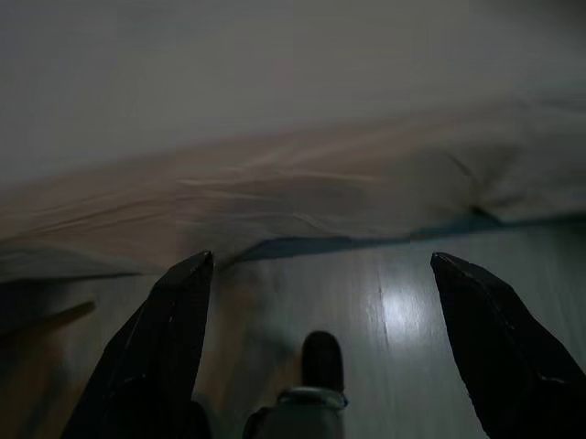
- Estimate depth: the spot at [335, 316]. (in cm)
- Estimated at 63.6cm.
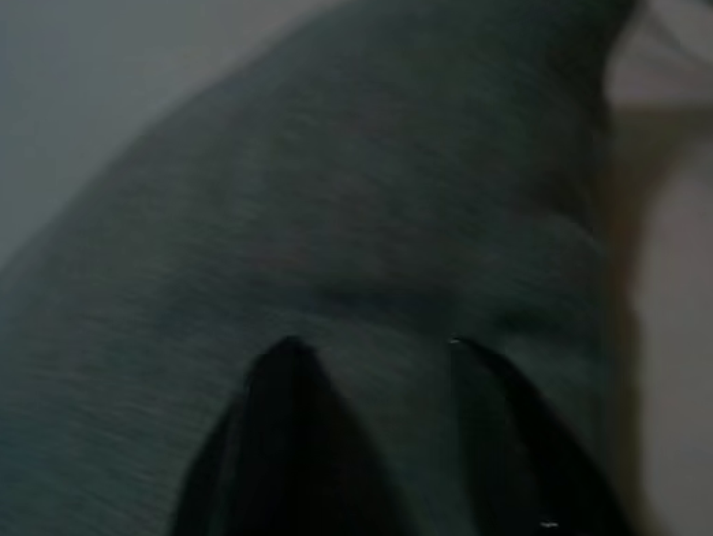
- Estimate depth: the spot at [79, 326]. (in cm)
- Estimated at 11.7cm.
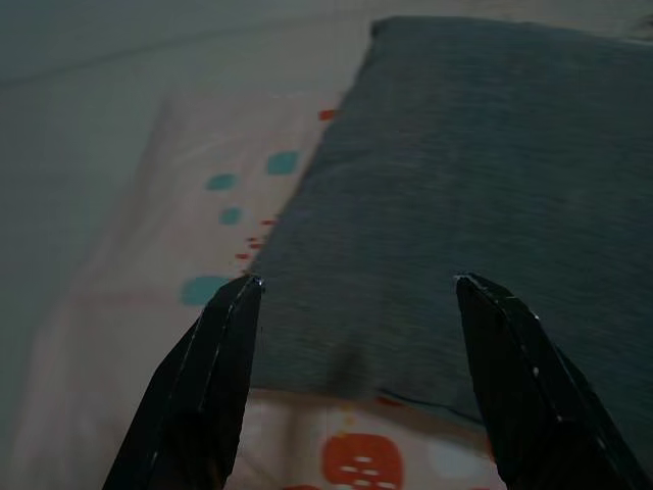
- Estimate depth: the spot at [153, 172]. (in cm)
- Estimated at 37.8cm.
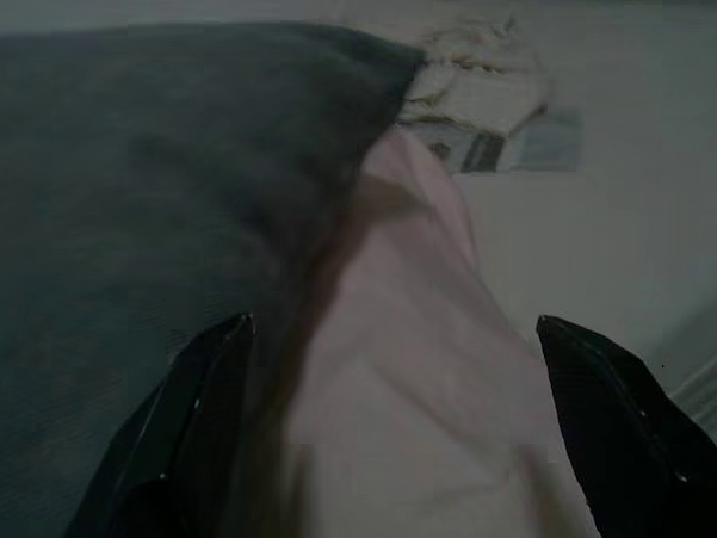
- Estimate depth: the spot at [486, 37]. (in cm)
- Estimated at 91.0cm.
